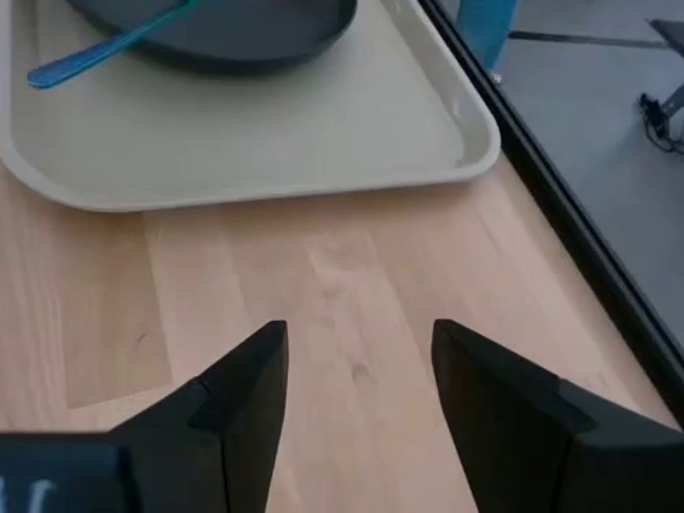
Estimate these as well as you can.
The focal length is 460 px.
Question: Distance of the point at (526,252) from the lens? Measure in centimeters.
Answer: Around 34.1 centimeters.

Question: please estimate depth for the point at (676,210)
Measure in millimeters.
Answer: Estimated at 1961 millimeters.

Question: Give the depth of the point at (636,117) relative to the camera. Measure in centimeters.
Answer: The point at (636,117) sits about 228.3 centimeters away.

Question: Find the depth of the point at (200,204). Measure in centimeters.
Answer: Close to 25.7 centimeters.

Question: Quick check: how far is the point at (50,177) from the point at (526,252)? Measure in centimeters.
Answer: Just about 31.8 centimeters.

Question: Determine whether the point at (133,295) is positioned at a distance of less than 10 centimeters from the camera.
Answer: no

